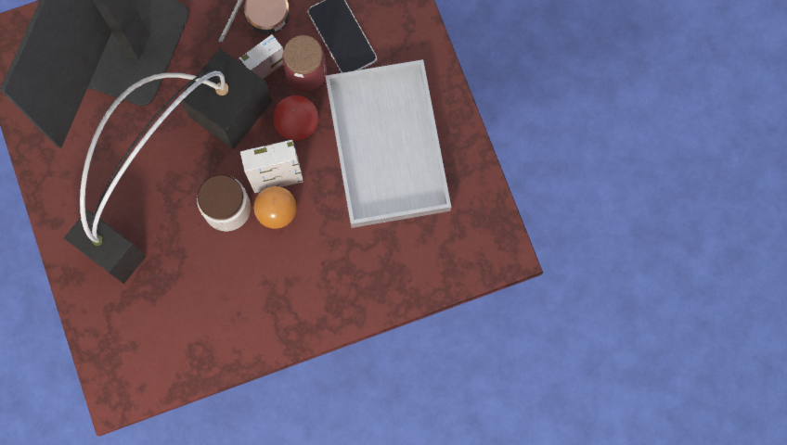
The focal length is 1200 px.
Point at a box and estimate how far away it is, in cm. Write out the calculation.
Pixel: (264, 57)
Endpoints: (250, 69), (280, 46)
Size in the image = √((280 − 250)² + (69 − 46)²) = 38 px
Real size ≈ 7.1 cm
Depth = focal length × real size / size in the image = 1200 × 7.1 / 38 = 224.2 cm
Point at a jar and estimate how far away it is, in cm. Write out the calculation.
Pixel: (224, 202)
Endpoints: (208, 178), (239, 226)
Size in the image = √((239 − 208)² + (226 − 178)²) = 57 px
Real size ≈ 10.7 cm
Depth = focal length × real size / size in the image = 1200 × 10.7 / 57 = 225.3 cm
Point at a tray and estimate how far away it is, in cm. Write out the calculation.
Pixel: (388, 144)
Endpoints: (375, 68), (401, 218)
Size in the image = √((401 − 375)² + (218 − 68)²) = 152 px
Real size ≈ 29.9 cm
Depth = focal length × real size / size in the image = 1200 × 29.9 / 152 = 236.1 cm
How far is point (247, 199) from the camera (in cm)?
217.8
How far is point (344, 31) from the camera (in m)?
2.30
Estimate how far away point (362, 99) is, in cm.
228.1
